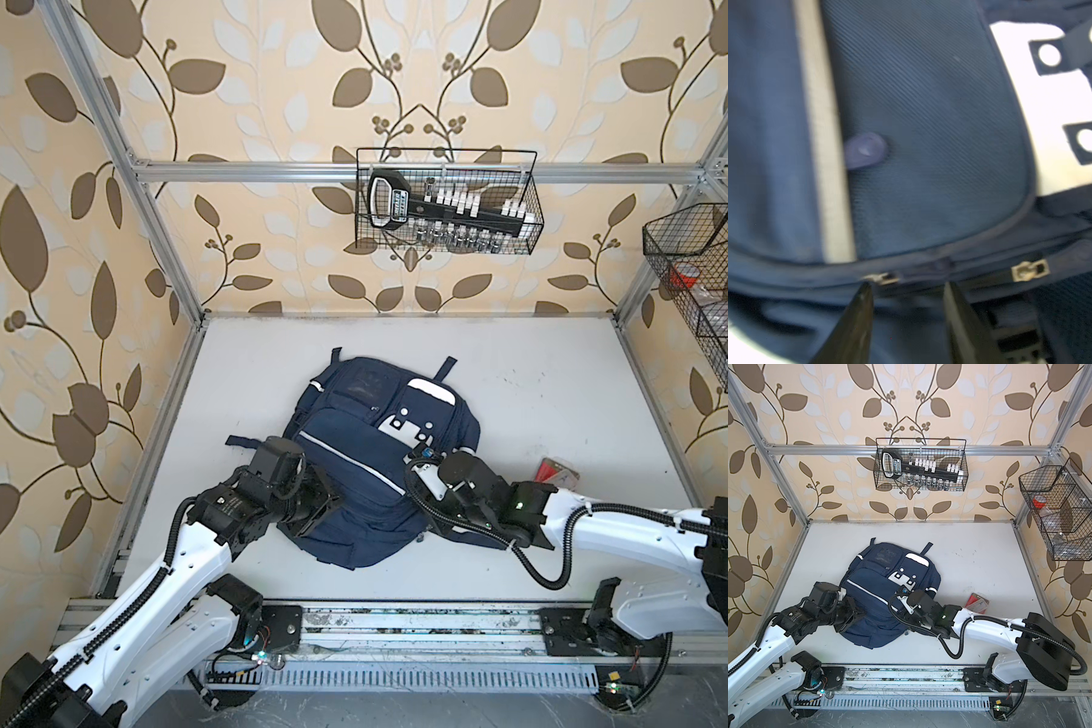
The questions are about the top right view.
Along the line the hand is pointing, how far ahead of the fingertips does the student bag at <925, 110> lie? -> Measured along the approach axis, the fingertips are short of the student bag at <925, 110> by 3.9 cm.
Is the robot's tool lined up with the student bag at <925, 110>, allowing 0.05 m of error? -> no
